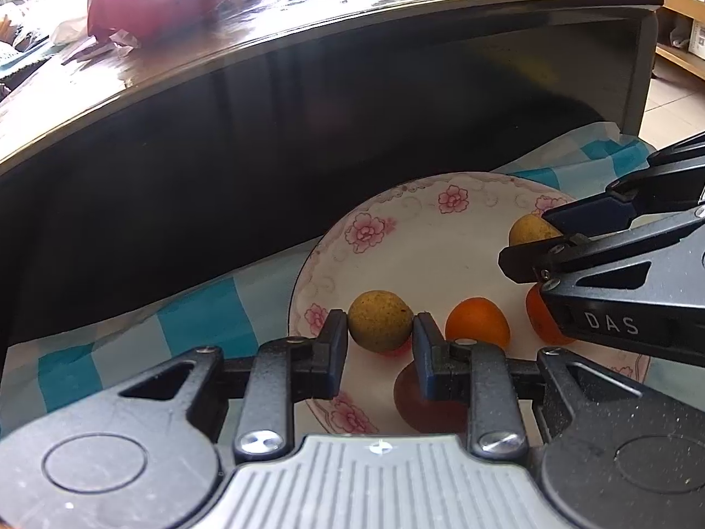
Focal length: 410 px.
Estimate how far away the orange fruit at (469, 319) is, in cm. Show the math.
Actual size ≈ 2.9 cm
Edge pixels: (448, 316), (509, 326)
Apparent size = √((509 − 448)² + (326 − 316)²) = 62 px
Distance = focal length × actual size ÷ apparent size = 410 × 2.9 ÷ 62 = 19.2 cm
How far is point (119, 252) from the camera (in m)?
0.205
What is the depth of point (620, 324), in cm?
9.1
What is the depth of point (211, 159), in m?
0.196
